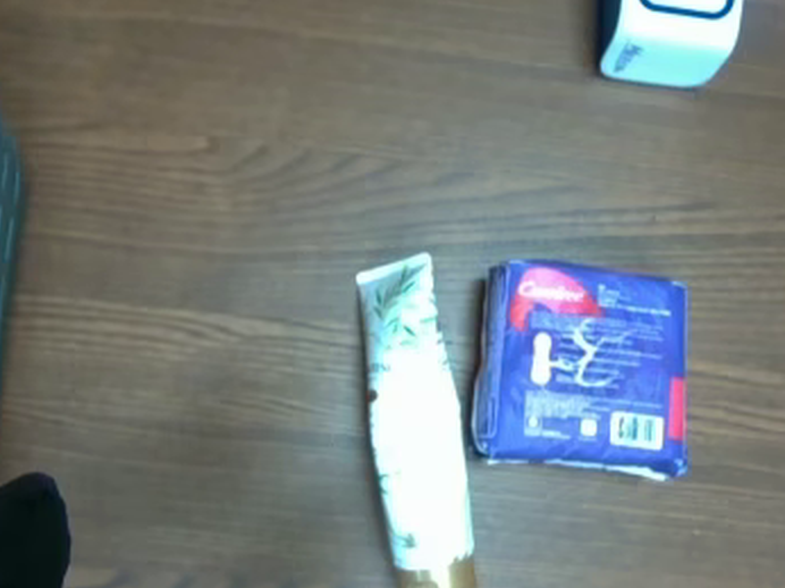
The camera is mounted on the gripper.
Q1. By how much, and which way, is the tissue pack at (581, 371) off to the side of the gripper?
A1. Right: 0.085 m.

Q2. How far is it, along the gripper's heading, from the fingertips to the tube at (416, 416)?
A2. Approx. 0.282 m.

Q3. How far forward along the approach axis does the tissue pack at (581, 371) sit relative to the gripper's fingertips?
A3. Approx. 0.305 m.

